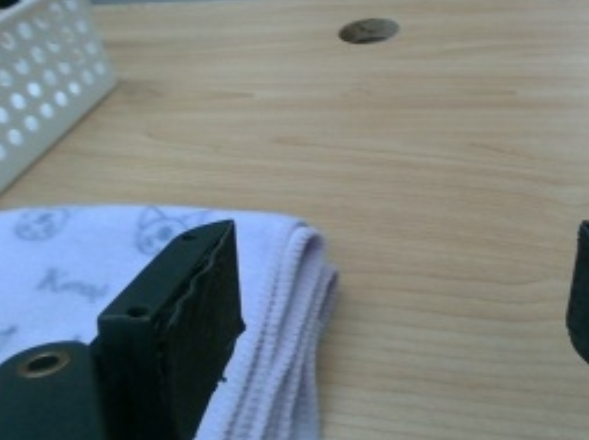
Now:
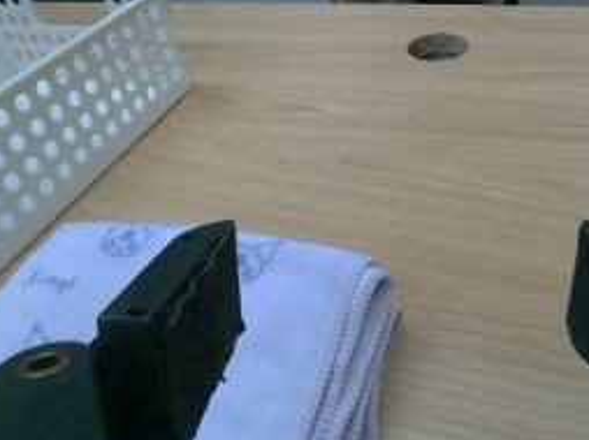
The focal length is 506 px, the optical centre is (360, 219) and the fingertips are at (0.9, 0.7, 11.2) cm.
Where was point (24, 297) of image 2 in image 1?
out of view
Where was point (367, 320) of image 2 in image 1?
[299, 279]
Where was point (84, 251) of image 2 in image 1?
out of view
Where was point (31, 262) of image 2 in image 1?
out of view
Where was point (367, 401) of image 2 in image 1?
[303, 360]
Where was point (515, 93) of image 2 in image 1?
[446, 68]
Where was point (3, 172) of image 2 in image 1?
out of view
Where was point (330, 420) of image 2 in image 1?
[264, 380]
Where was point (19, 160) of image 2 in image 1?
out of view
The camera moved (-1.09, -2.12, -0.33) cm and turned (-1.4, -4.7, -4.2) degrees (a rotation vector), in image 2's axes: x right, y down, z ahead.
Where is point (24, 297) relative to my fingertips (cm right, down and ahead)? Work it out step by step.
Match in image 1: out of view, so can't triangulate
Depth by eye ≈ 20.7 cm
Right of the camera ≈ -13.9 cm
Down from the camera ≈ 3.2 cm
From the fingertips = (right, down, depth) - fingertips = (-13.9, 3.2, 20.7) - (0.9, 0.7, 11.2) = (-14.8, 2.5, 9.5) cm
Between the fingers? no
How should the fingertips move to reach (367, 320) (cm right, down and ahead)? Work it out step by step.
Match in image 1: (299, 279)
Lens distortion: small
Without the rotation = (299, 279) rotated by (1.4, 4.7, 4.2) degrees = (337, 263)
Parallax in y = 263 - 320 = -57 px
Pixels from centre = 263 - 219 = 44 px
Depth = (focal length × move down - pixels from centre × move ahead) / parallax = (506 × (-2.12) - 44 × (-0.33)) / (-57) = (-1072.72 - (-14.52)) / (-57) = -1058.2 / (-57) = 18.6 cm
Right of the camera = (x - centre x) × depth / focal length = (367 - 360) × 18.6 / 506 = 0.3 cm
Down from the camera = (y - centre y) × depth / focal length = (320 - 219) × 18.6 / 506 = 3.7 cm
From the fingertips = (right, down, depth) - fingertips = (0.3, 3.7, 18.6) - (0.9, 0.7, 11.2) = (-0.6, 3.0, 7.4) cm
Between the fingers? no
